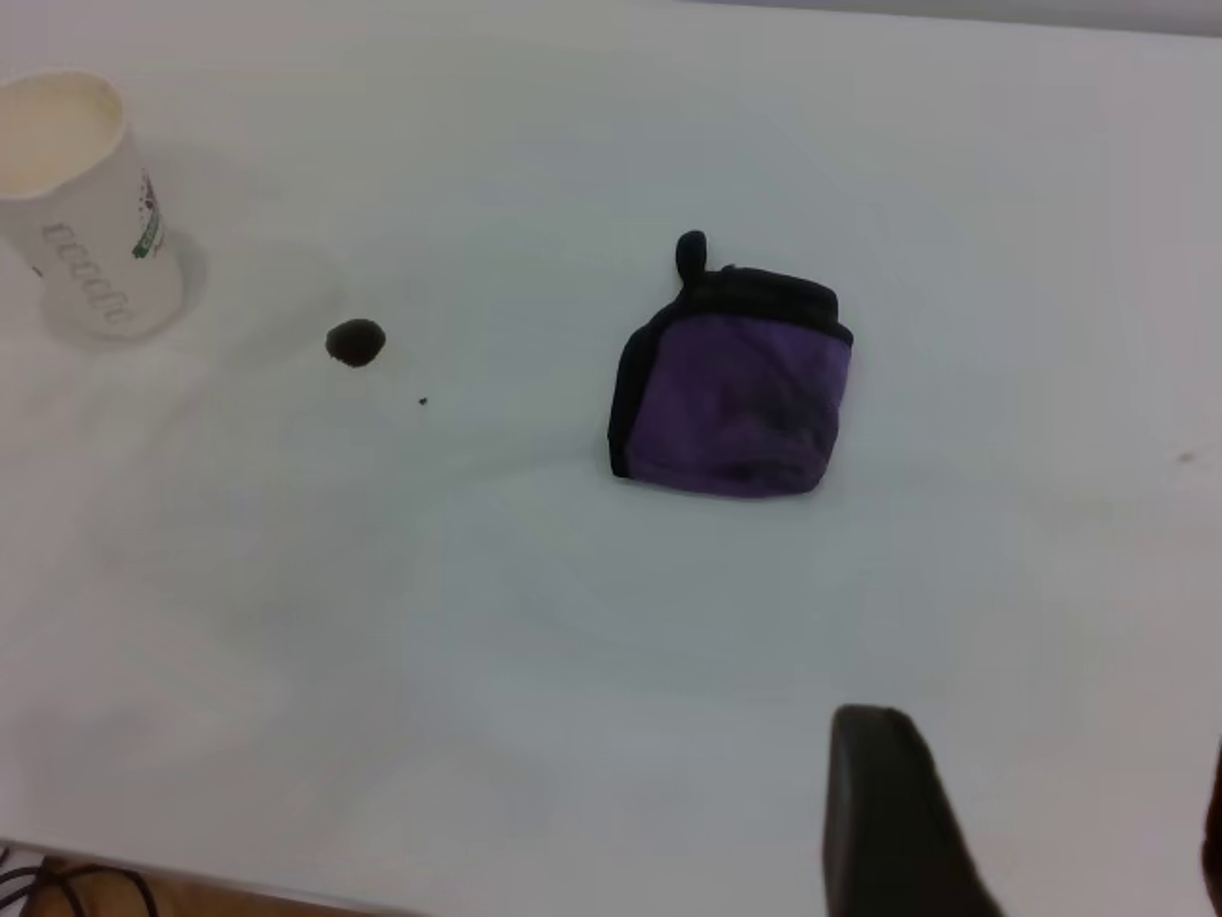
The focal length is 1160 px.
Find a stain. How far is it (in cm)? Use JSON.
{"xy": [354, 342], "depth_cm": 61.3}
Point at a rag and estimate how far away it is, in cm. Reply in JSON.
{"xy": [737, 388], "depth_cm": 56.2}
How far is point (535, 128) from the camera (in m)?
0.695
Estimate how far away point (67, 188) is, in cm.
52.9
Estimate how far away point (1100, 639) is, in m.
0.501
